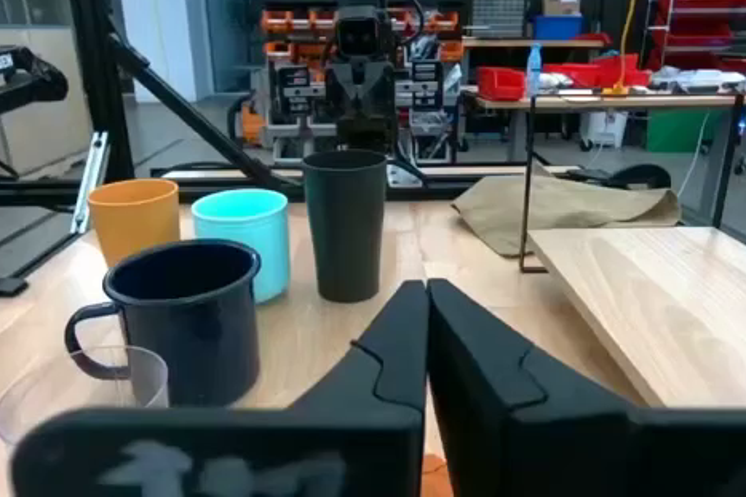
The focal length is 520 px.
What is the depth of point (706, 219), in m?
2.827
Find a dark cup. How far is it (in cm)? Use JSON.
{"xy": [344, 174], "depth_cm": 42.3}
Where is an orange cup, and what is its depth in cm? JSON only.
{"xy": [134, 216], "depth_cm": 44.0}
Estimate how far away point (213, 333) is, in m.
0.322
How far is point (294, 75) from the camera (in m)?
2.326
